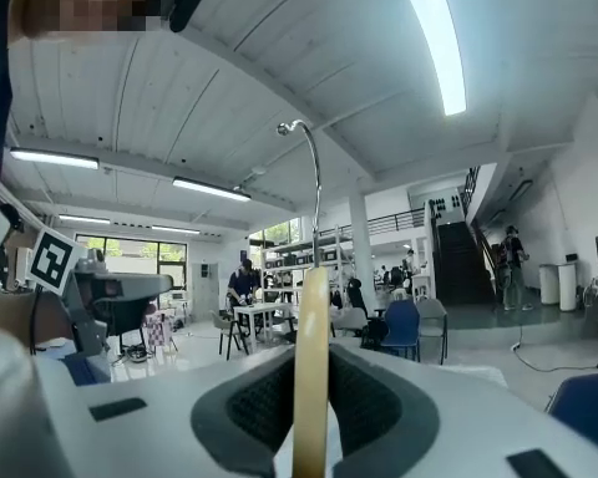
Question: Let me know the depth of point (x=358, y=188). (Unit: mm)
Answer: 3054 mm

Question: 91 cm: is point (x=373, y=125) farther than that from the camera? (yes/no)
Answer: Yes

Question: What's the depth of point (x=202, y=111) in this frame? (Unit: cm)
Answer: 162.3 cm

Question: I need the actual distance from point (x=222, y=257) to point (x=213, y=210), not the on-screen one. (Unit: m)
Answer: 2.048 m

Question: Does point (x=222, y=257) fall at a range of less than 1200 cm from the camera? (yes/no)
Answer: Yes

